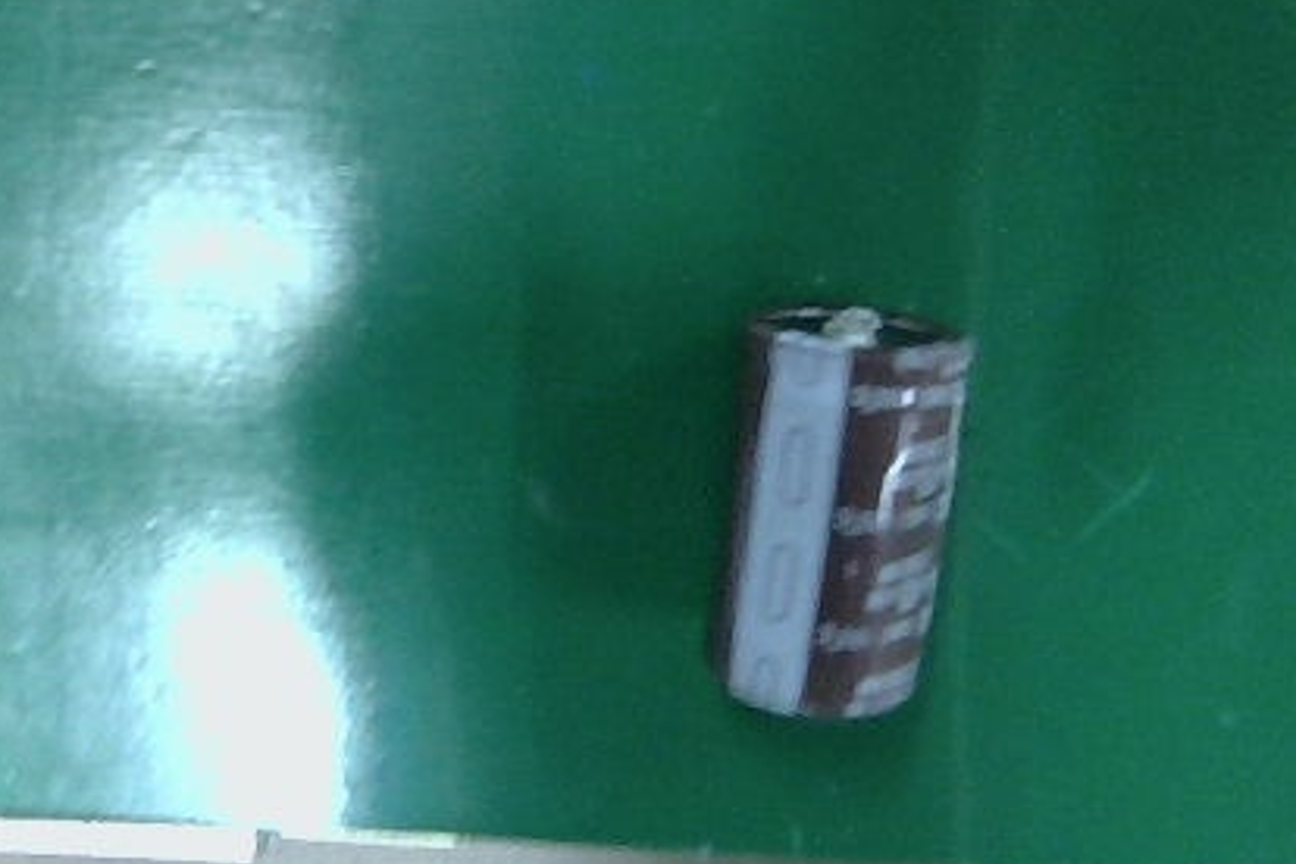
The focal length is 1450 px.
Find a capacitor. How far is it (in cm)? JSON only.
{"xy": [853, 389], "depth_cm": 19.7}
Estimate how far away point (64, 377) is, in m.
0.208
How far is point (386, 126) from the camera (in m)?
0.195
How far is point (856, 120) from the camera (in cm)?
19.4
